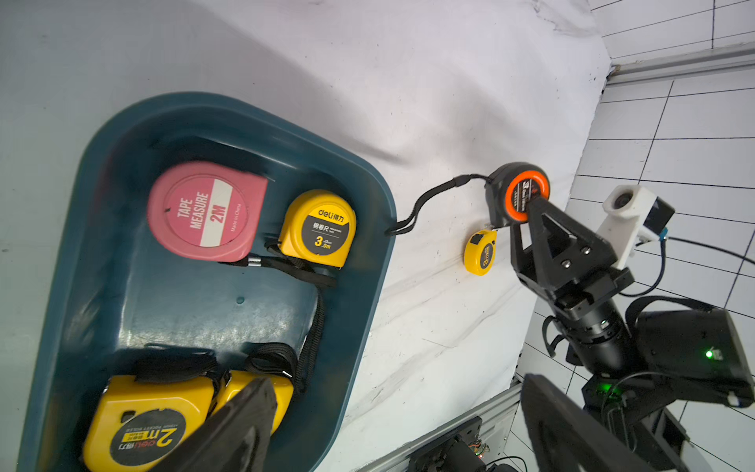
The distance from the fingertips to the small yellow tape measure at (481, 244) is 29.8 cm.
